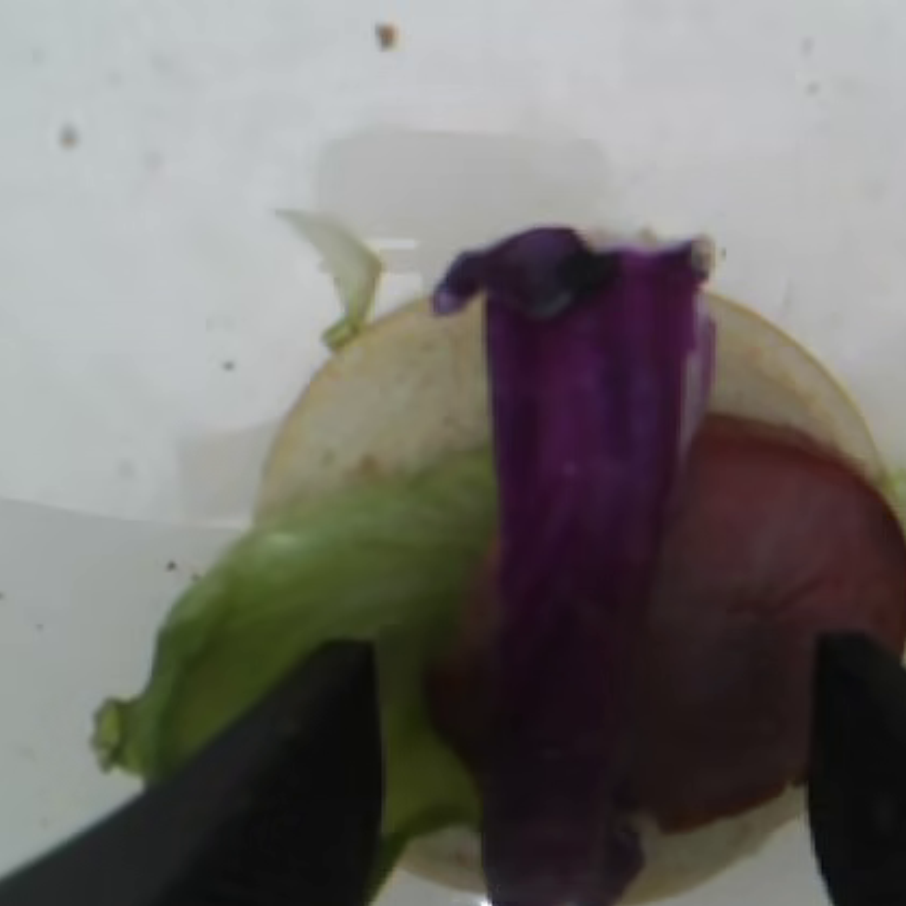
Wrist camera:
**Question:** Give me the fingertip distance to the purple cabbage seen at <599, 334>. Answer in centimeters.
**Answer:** Approx. 4.4 cm.

